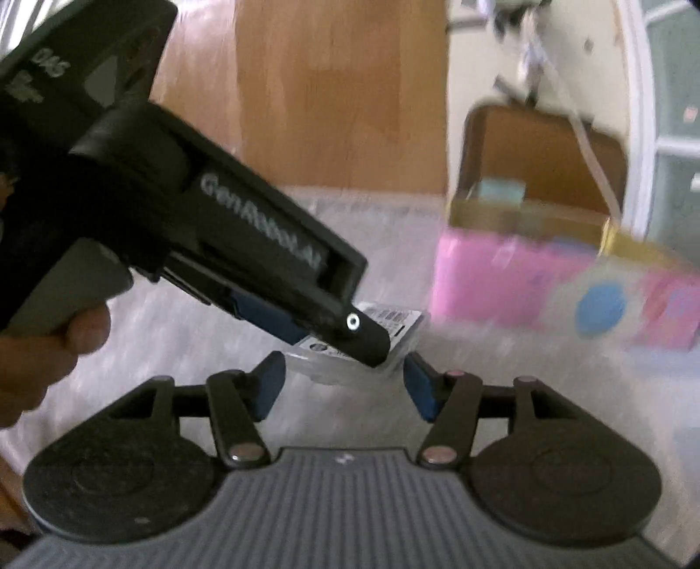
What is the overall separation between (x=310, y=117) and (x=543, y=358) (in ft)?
1.850

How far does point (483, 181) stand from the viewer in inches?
20.27

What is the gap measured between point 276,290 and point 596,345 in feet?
0.763

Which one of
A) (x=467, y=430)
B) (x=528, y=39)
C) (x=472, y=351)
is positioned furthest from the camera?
(x=528, y=39)

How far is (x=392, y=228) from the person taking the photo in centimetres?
47.1

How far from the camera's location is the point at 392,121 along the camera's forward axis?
1.779 feet

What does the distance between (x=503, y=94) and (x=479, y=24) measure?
151 mm

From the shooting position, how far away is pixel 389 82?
509mm

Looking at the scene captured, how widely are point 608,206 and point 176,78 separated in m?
0.971

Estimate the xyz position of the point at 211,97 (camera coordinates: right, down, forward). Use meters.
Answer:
(-0.286, -0.393, 0.573)

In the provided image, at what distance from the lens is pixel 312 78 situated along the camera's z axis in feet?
1.728

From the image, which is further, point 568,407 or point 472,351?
point 472,351

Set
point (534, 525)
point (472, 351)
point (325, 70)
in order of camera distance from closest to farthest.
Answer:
point (534, 525) → point (472, 351) → point (325, 70)

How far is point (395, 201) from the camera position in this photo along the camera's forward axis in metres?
0.601

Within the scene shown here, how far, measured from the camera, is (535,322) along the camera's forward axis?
0.719 ft

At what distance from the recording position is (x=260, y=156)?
619 mm

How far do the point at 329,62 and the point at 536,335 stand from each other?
0.564m

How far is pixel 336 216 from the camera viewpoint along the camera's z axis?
0.546 metres

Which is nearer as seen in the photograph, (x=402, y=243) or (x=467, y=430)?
(x=467, y=430)

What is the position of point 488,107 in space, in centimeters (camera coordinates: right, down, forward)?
(25.1, -30.8, 47.5)

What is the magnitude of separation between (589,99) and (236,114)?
0.723 meters

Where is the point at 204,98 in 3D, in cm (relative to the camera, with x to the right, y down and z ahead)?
(-30.6, -39.7, 57.7)

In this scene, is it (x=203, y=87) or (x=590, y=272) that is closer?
(x=590, y=272)
